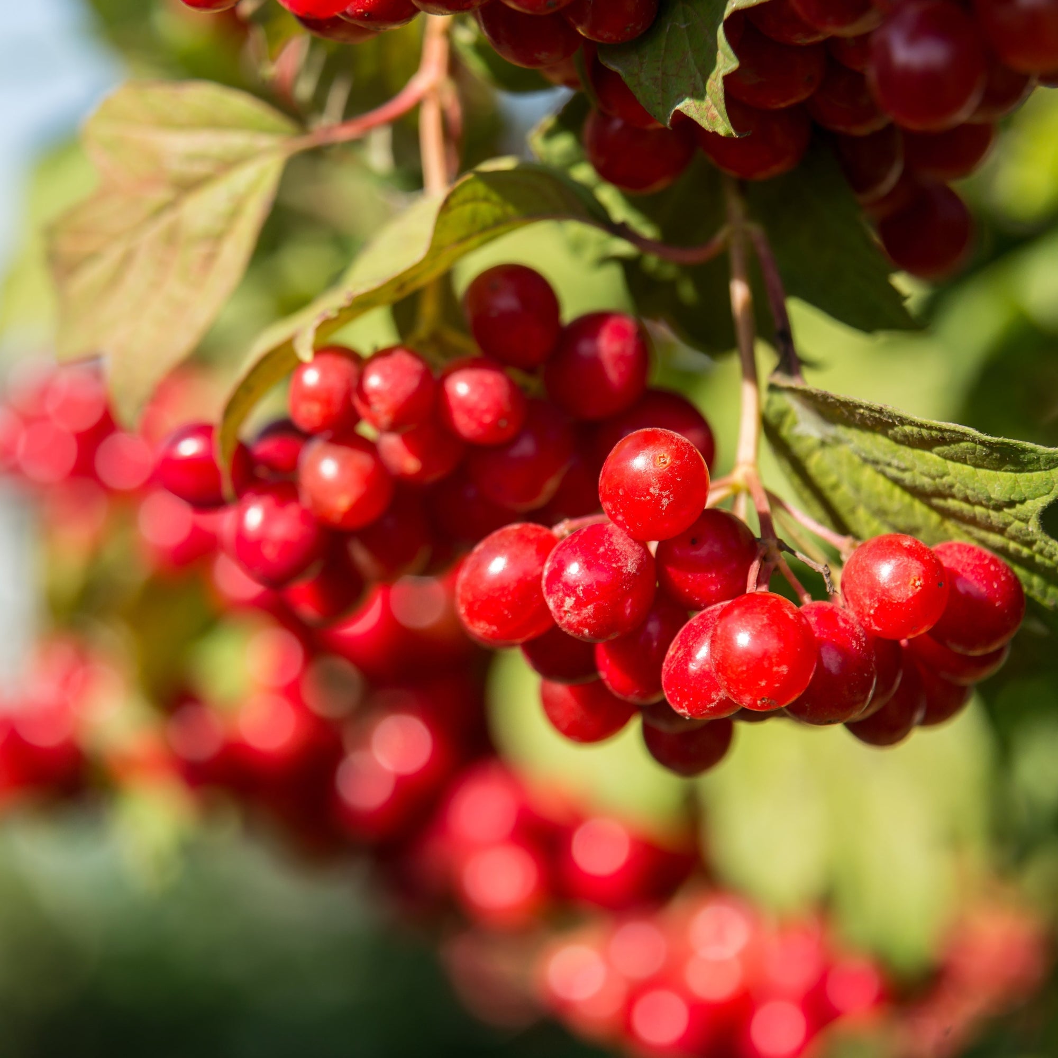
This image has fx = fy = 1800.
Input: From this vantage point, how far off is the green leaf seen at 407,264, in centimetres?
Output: I'd estimate 14.5 cm.
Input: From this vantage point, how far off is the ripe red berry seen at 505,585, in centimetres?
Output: I'd estimate 14.1 cm.
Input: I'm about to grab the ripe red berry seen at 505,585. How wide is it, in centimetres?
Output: Close to 0.7 cm.
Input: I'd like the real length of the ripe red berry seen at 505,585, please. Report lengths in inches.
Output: close to 0.4 in
